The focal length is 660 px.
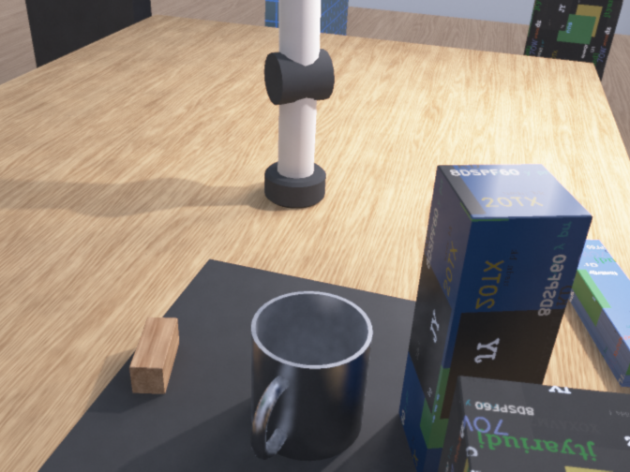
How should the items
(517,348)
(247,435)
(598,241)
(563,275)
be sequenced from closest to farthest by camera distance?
(563,275) < (517,348) < (247,435) < (598,241)

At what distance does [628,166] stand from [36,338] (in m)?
0.82

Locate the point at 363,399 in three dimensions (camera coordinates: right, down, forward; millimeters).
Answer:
(35, 120, 482)

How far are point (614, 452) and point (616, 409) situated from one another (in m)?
0.02

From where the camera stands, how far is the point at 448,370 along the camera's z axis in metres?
0.41

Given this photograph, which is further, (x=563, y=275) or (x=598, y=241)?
(x=598, y=241)

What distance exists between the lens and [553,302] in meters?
0.39

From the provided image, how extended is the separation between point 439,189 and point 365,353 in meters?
0.12

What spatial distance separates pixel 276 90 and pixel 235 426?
392 mm

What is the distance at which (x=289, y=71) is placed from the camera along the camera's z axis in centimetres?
72.1

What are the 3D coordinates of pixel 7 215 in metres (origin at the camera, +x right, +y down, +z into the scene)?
(-0.353, -0.023, 0.758)

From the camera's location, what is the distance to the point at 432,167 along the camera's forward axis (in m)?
0.93

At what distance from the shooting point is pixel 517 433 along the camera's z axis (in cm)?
24.3

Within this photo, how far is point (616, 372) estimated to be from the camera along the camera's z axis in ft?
1.86

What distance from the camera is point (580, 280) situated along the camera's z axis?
641 millimetres

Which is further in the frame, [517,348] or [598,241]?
[598,241]

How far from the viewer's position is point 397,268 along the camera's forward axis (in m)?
0.70

